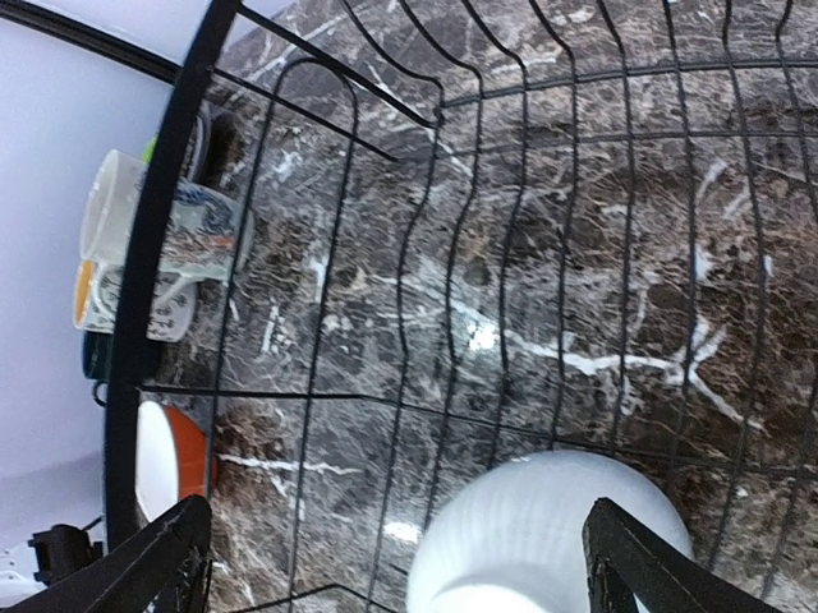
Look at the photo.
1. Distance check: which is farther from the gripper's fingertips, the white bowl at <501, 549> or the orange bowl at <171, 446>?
The orange bowl
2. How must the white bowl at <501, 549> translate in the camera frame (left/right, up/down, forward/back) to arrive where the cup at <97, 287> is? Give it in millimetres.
269mm left / 89mm up / 175mm forward
